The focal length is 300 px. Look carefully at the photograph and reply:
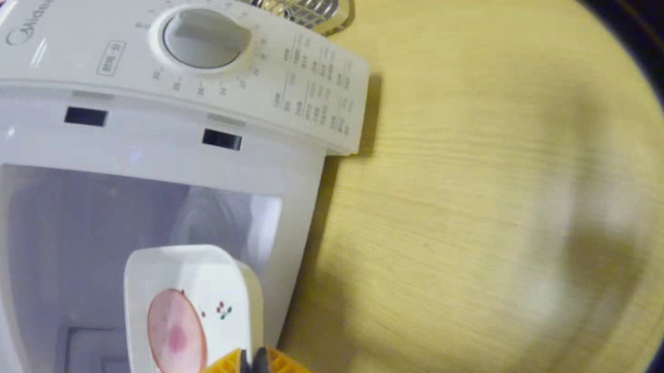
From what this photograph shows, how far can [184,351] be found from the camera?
0.155m

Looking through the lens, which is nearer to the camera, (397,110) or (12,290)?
(12,290)

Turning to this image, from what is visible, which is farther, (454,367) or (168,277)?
(168,277)

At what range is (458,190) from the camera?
0.157 metres

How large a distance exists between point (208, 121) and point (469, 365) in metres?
0.204

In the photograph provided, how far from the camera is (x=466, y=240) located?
0.147m

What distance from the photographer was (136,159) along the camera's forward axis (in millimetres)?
125

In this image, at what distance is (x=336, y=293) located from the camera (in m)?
0.201

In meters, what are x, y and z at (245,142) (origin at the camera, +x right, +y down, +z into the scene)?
(-0.049, -0.030, 0.165)

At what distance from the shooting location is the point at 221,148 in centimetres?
15.7

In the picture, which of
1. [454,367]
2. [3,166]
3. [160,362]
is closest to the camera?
[3,166]

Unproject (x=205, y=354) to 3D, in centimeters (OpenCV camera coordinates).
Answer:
(-7.3, 12.0, 14.3)

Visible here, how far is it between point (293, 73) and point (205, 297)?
0.532 ft

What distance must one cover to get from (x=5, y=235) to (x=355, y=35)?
31.1cm

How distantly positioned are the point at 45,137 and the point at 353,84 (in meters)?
0.181

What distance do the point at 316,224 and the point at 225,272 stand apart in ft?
0.316

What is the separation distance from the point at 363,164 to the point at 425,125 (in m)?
0.057

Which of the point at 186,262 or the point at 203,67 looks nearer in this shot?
the point at 203,67

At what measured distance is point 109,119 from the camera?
0.361ft

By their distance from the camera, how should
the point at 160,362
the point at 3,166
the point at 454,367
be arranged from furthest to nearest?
the point at 160,362 → the point at 454,367 → the point at 3,166

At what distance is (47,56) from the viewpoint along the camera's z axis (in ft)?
0.225

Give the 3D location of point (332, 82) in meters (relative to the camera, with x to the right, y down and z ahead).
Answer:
(0.005, -0.073, 0.174)

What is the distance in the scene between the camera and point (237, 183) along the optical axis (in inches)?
6.72
